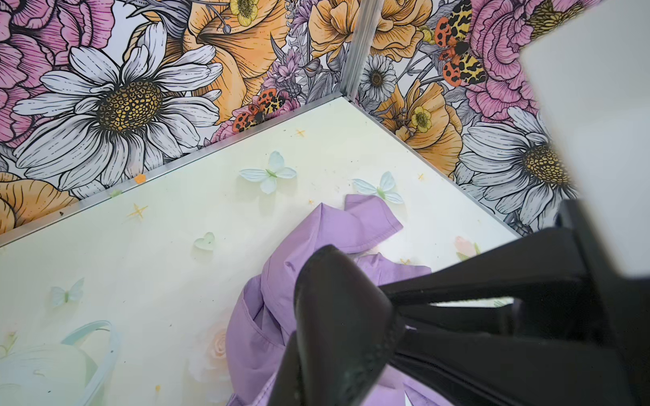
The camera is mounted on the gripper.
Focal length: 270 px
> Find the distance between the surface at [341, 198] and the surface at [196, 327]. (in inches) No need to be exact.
13 in.
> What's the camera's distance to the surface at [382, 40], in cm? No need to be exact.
70 cm.
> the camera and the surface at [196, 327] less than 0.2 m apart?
No.
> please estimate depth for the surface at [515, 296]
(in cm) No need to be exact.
9 cm.
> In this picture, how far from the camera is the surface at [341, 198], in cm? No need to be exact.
58 cm.
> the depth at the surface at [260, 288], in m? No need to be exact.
0.40 m.
